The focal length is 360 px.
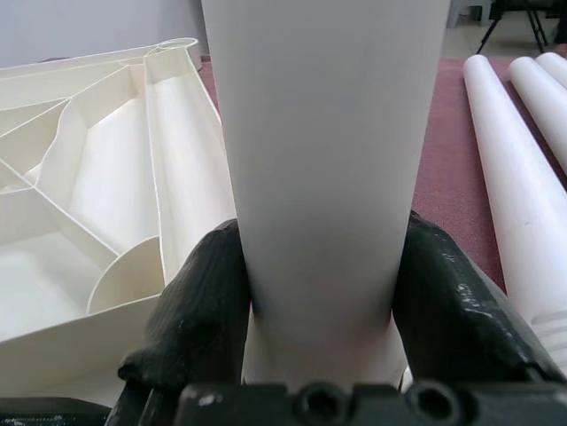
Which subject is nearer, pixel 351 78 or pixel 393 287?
pixel 351 78

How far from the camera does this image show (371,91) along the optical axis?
0.054 m

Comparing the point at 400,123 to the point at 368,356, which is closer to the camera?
the point at 400,123

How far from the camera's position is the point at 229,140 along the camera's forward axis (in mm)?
64

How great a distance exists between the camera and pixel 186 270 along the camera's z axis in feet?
0.229

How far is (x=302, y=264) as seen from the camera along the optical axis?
0.065 meters

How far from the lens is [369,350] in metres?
0.081

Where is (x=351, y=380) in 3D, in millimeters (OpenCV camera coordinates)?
(16, 40, 82)

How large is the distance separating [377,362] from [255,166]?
56 mm

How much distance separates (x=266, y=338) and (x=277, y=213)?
0.035 metres

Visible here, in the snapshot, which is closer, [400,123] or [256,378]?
[400,123]

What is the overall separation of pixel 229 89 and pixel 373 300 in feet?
0.161

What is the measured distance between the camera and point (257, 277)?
73mm

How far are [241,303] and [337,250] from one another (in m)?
0.022

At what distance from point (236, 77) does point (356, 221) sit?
0.101 feet

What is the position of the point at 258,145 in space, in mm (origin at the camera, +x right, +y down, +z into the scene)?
(-4, -10, 59)

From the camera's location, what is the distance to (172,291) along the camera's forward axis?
0.214 feet

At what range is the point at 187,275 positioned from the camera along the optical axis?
6.7 cm

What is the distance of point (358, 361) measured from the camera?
0.081m

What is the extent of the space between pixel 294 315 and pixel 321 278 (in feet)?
0.041

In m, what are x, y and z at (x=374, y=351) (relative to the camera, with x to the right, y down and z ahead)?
(0.021, 0.033, 0.082)
